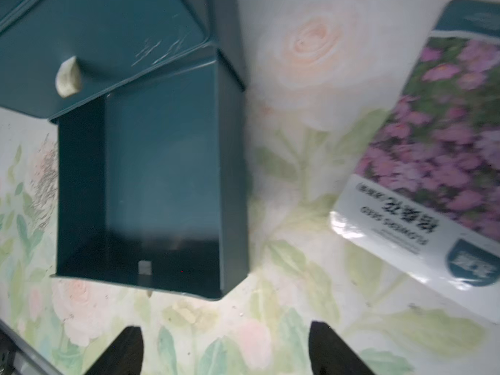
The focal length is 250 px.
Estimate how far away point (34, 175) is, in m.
0.383
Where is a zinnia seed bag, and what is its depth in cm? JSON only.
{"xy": [451, 202], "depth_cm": 16.1}
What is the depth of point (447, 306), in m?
0.166
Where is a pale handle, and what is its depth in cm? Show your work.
Location: (67, 80)
Endpoints: (63, 62), (72, 94)
Size in the image = √((72 - 63)² + (94 - 62)²) = 33 px
True size ≈ 2.2 cm
Distance from the camera = focal length · true size / size in the image = 250 · 2.2 / 33 = 16.7 cm
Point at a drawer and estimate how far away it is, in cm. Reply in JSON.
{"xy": [116, 18], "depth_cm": 14.0}
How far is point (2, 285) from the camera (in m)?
0.401
